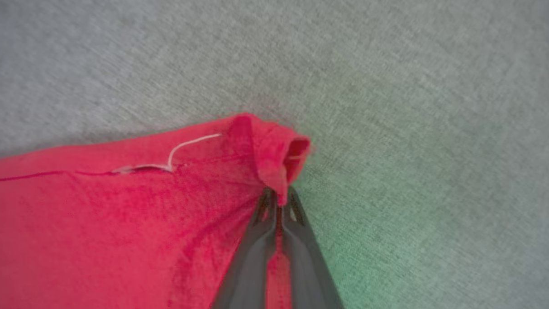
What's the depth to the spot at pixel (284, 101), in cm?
9 centimeters
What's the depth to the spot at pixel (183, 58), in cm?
9 centimeters
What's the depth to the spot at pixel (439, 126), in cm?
8 centimeters
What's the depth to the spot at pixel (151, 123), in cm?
9 centimeters
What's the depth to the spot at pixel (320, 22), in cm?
9 centimeters
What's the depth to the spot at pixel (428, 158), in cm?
9 centimeters
